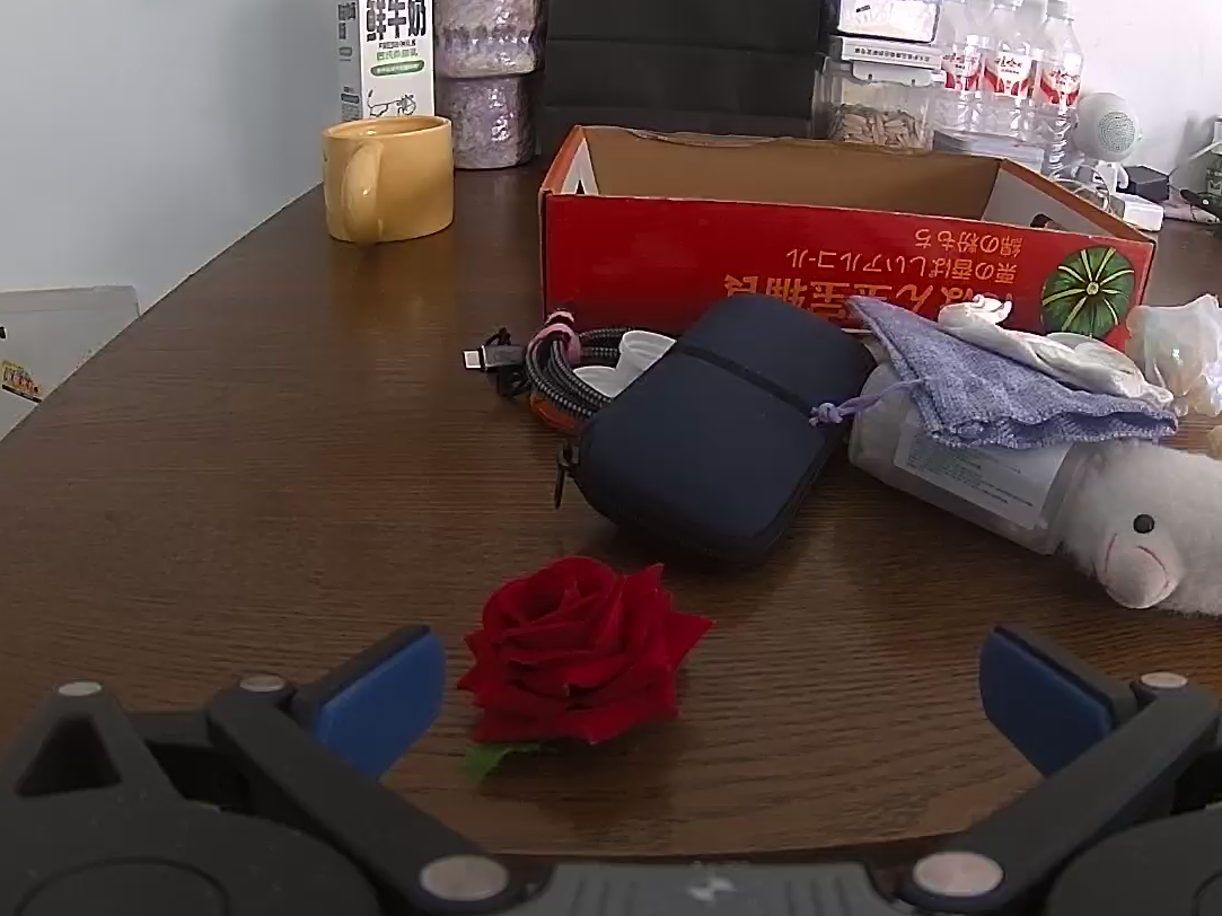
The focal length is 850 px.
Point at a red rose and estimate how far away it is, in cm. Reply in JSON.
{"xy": [578, 646], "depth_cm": 18.4}
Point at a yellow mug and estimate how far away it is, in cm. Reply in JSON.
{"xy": [389, 173], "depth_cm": 52.4}
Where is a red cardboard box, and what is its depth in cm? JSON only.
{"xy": [652, 223], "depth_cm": 38.9}
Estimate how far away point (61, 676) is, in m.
0.186
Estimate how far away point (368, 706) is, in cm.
10.3
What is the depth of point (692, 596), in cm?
25.1
